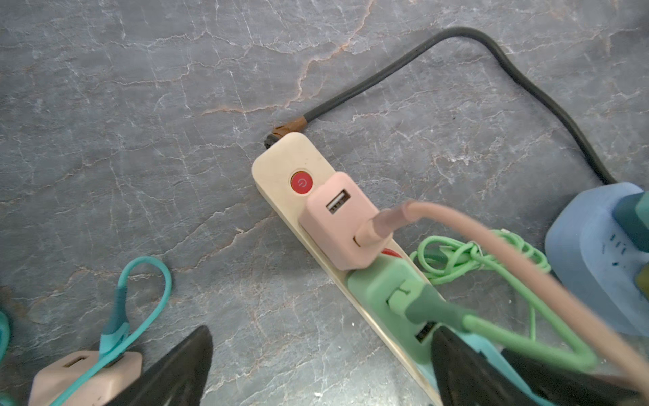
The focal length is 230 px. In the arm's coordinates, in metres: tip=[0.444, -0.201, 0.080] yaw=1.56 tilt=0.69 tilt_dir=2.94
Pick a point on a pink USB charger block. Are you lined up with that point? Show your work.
Pink USB charger block: at (337, 224)
Going straight down, the gripper lands at: (305, 300)
Gap right in the picture ≈ 0.007 m
Gap up in the picture ≈ 0.043 m
Picture right, in the arm's axes = (cos(yaw), sin(yaw)) = (cos(1.56), sin(1.56)) = (0.011, 1.000)
Picture up, in the arm's axes = (-sin(yaw), cos(yaw)) = (-1.000, 0.011)
Move = gap right × picture right + gap up × picture up = 0.007 × (0.011, 1.000) + 0.043 × (-1.000, 0.011) = (-0.043, 0.007) m
New position = tip + move = (0.444, -0.201) + (-0.043, 0.007) = (0.401, -0.194) m
Length of the move = √((-0.043)² + 0.007²) = 0.044 m
Lined up (within 0.02 m)? 0.044 ≥ 0.02, so no
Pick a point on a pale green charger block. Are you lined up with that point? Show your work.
Pale green charger block: at (379, 285)
Going straight down, the gripper lands at: (305, 300)
Gap right in the picture ≈ 0.025 m
Gap up in the picture ≈ 0.018 m
Picture right, in the arm's axes = (cos(yaw), sin(yaw)) = (cos(1.56), sin(1.56)) = (0.011, 1.000)
Picture up, in the arm's axes = (-sin(yaw), cos(yaw)) = (-1.000, 0.011)
Move = gap right × picture right + gap up × picture up = 0.025 × (0.011, 1.000) + 0.018 × (-1.000, 0.011) = (-0.018, 0.025) m
New position = tip + move = (0.444, -0.201) + (-0.018, 0.025) = (0.426, -0.176) m
Length of the move = √((-0.018)² + 0.025²) = 0.031 m
Lined up (within 0.02 m)? 0.031 ≥ 0.02, so no
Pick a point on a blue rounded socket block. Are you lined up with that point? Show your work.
Blue rounded socket block: at (590, 253)
Going straight down, the gripper lands at: (305, 300)
Gap right in the picture ≈ 0.219 m
Gap up in the picture ≈ 0.032 m
Picture right, in the arm's axes = (cos(yaw), sin(yaw)) = (cos(1.56), sin(1.56)) = (0.011, 1.000)
Picture up, in the arm's axes = (-sin(yaw), cos(yaw)) = (-1.000, 0.011)
Move = gap right × picture right + gap up × picture up = 0.219 × (0.011, 1.000) + 0.032 × (-1.000, 0.011) = (-0.030, 0.219) m
New position = tip + move = (0.444, -0.201) + (-0.030, 0.219) = (0.414, 0.018) m
Length of the move = √((-0.030)² + 0.219²) = 0.221 m
Lined up (within 0.02 m)? 0.221 ≥ 0.02, so no
